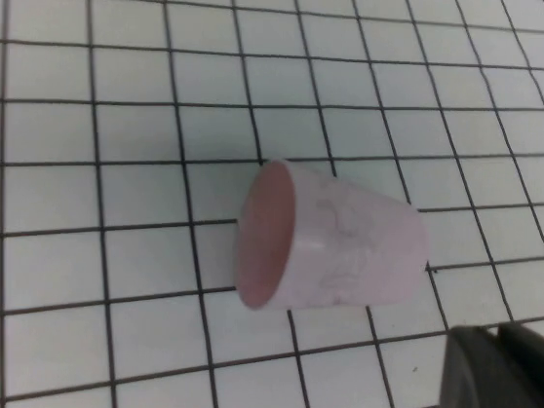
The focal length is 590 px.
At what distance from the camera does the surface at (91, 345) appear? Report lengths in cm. 30.1 centimeters
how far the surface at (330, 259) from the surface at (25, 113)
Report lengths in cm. 20.1 centimeters
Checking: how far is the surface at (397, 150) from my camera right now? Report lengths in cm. 41.8 centimeters
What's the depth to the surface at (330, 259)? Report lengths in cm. 28.8 centimeters
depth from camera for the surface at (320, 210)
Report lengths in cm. 29.7 centimeters
